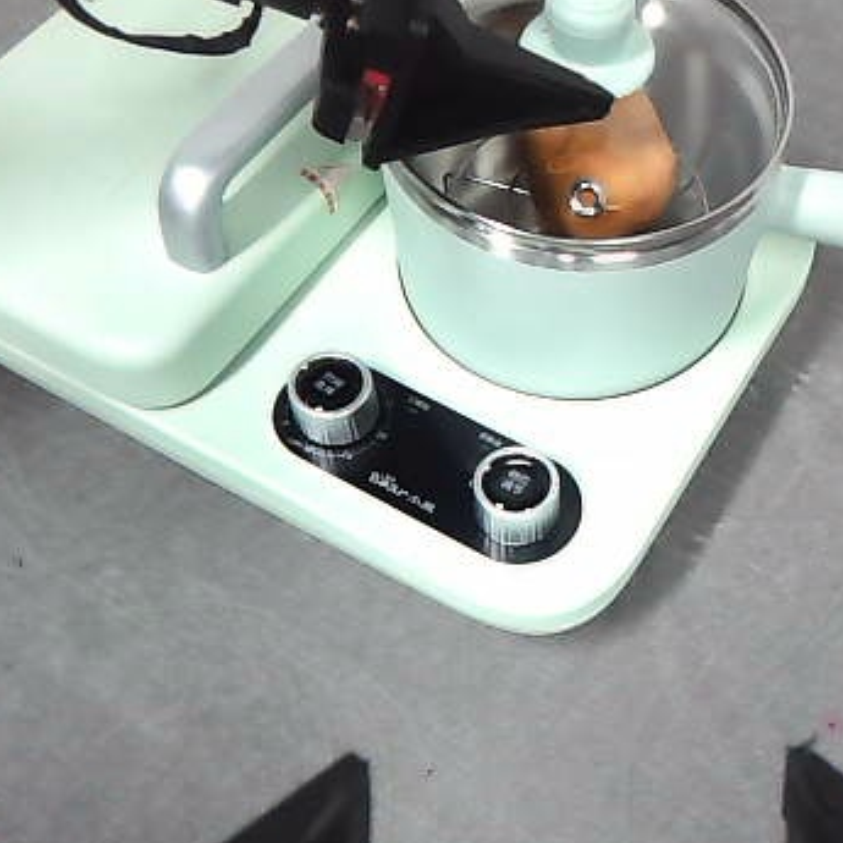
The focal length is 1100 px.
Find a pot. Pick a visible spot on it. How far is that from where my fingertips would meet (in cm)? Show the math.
Where the fingertips would meet: pixel (582, 789), depth ≈ 12.3 cm
Pot: pixel (546, 313), depth ≈ 40.6 cm
Ahead = object depth − fingertip depth = 40.6 − 12.3 = 28.3 cm
Right of the fingertips ≈ -1.1 cm
Down from the fingertips ≈ -10.8 cm
Total distance = √(ahead² + right² + down²) = √(28.3² + (-1.1)² + (-10.8)²) = 30.3 cm
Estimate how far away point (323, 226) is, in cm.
46.9
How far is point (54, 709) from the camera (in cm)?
43.8
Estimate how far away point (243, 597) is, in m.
0.464
